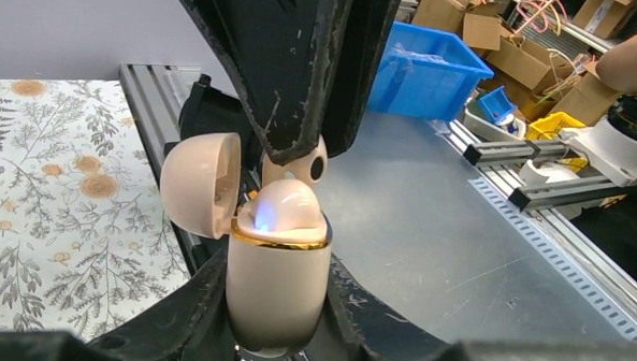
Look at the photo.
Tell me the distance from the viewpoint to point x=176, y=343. 7.2 cm
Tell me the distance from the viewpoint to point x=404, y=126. 83.0 cm
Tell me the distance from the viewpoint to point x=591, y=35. 364.7 cm
